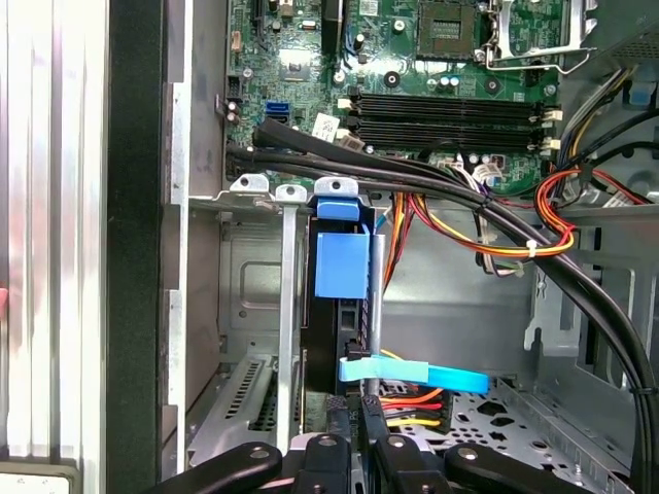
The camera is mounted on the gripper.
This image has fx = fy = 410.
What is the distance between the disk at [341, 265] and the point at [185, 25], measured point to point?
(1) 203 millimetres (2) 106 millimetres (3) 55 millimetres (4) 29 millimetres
(2)
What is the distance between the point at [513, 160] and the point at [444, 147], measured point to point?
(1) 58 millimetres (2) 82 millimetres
(1)
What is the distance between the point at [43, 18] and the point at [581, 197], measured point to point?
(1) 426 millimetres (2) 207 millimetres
(1)
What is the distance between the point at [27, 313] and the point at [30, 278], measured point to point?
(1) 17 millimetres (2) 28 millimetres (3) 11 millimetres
(2)
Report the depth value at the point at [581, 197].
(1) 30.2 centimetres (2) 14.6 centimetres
(1)
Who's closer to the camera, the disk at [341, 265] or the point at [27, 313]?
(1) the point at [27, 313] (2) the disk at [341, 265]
(2)
